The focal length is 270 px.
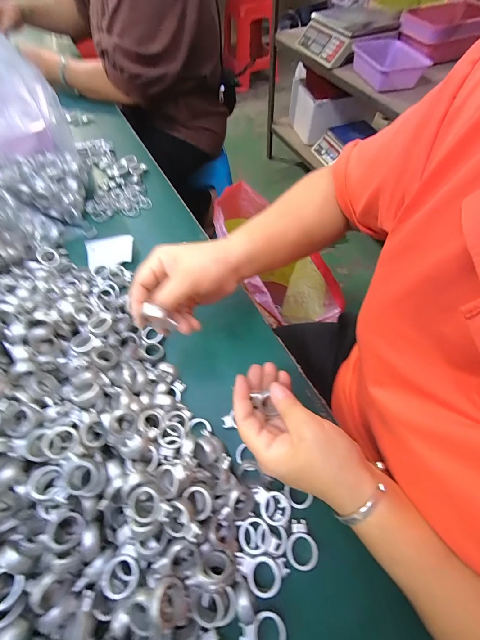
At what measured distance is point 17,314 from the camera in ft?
0.996

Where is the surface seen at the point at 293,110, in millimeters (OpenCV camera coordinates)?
(279, -1090, 1401)

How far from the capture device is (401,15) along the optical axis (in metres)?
0.910

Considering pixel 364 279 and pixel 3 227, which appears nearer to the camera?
pixel 3 227

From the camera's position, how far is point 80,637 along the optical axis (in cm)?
19.8

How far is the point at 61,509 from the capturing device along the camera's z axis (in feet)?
0.757

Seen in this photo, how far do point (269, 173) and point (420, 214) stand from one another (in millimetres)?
1657

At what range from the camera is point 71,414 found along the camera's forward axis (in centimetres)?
25.7

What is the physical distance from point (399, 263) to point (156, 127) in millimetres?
819

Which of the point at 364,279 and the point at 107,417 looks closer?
the point at 107,417

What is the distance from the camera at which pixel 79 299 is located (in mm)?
352

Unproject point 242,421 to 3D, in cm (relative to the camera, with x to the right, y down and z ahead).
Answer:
(0.2, 8.8, 23.6)

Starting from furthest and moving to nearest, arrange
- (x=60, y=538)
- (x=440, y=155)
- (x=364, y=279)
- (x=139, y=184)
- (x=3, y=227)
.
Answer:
(x=364, y=279) → (x=139, y=184) → (x=3, y=227) → (x=60, y=538) → (x=440, y=155)

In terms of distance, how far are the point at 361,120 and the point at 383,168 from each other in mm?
1367

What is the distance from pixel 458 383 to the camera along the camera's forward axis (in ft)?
0.622

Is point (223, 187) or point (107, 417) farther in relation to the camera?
point (223, 187)

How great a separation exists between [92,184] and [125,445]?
1.631ft

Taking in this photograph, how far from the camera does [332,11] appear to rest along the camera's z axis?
0.999 meters

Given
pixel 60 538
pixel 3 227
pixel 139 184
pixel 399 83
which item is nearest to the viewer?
pixel 60 538

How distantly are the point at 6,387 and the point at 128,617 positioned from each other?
217mm

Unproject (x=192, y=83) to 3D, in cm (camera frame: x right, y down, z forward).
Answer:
(-13.0, -64.2, 73.3)

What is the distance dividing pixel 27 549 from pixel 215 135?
3.409 ft

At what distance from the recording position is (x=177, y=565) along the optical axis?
223 millimetres
